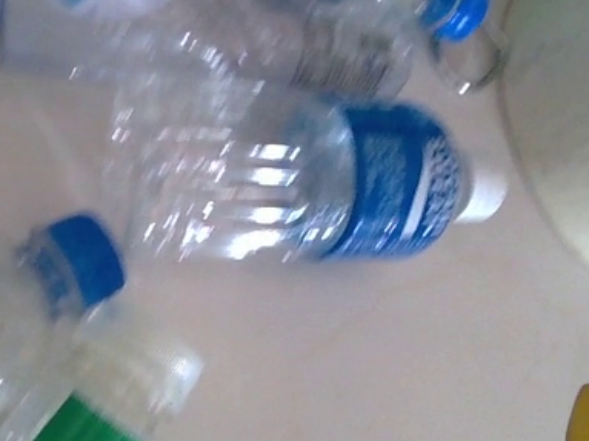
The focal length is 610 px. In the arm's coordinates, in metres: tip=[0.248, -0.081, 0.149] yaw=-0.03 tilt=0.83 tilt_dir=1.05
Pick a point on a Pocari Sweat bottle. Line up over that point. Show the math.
Pocari Sweat bottle: pixel (231, 169)
Spot straight below the gripper: (119, 390)
Error right in the picture: about 0.028 m
Error up in the picture: about 0.066 m
Picture right, in the arm's axes = (cos(yaw), sin(yaw)) = (cos(-0.03), sin(-0.03)) = (1.000, -0.030)
Picture up, in the arm's axes = (-sin(yaw), cos(yaw)) = (0.030, 1.000)
Move = error right * picture right + error up * picture up = 0.028 * (1.000, -0.030) + 0.066 * (0.030, 1.000) = (0.030, 0.065) m
Goal = tip + move = (0.248, -0.081) + (0.030, 0.065) = (0.278, -0.016) m
Distance to move = sqrt(0.030^2 + 0.065^2) = 0.072 m
Lined up to begin with (within 0.02 m)? 0.072 >= 0.02, so no
